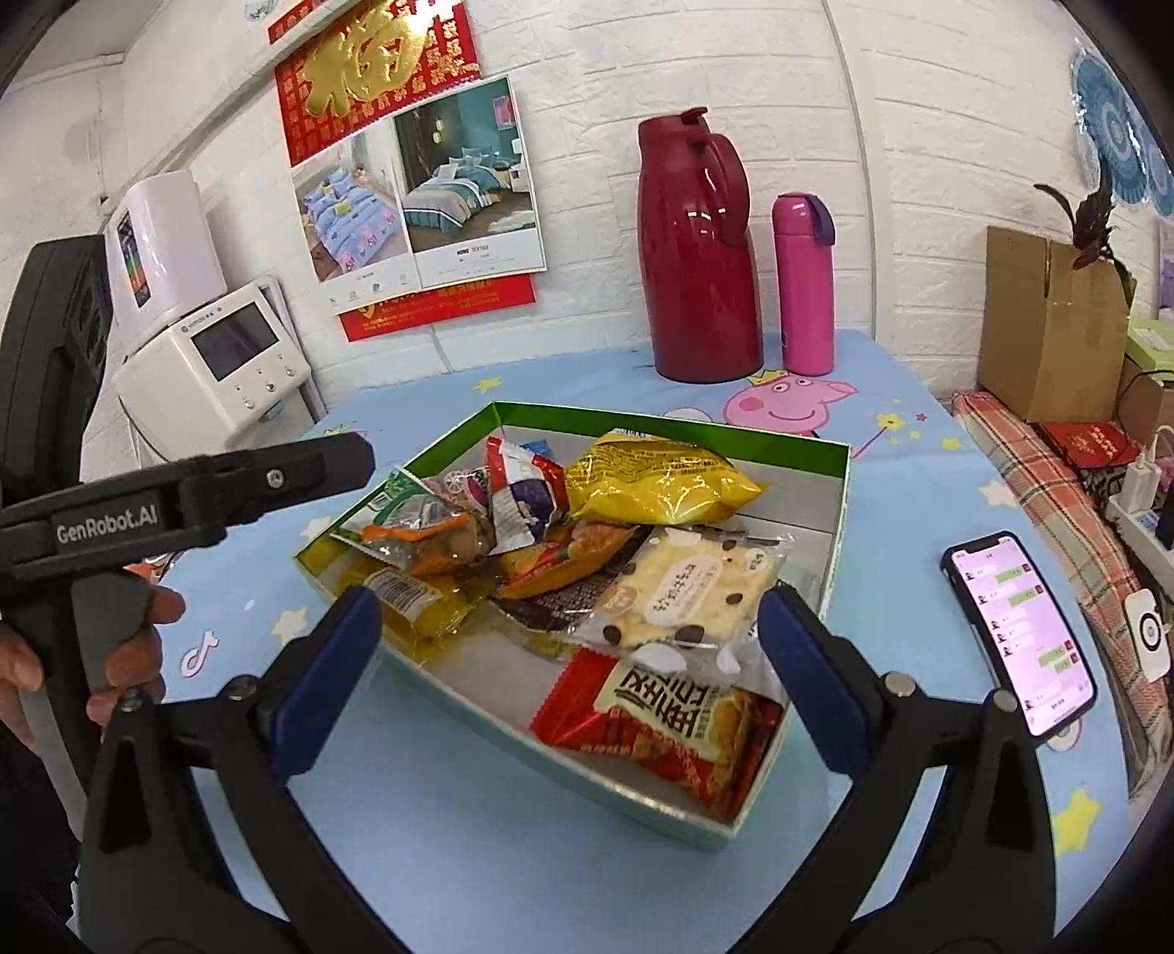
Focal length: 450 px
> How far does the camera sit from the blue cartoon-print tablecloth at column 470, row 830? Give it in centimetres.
About 15.1 centimetres
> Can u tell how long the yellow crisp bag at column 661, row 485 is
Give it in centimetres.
About 9.9 centimetres
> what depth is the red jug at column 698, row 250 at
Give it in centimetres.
About 41.0 centimetres
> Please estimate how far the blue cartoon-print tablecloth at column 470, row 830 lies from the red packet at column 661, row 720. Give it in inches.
About 4.2 inches
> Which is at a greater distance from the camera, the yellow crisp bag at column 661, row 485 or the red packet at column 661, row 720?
The yellow crisp bag
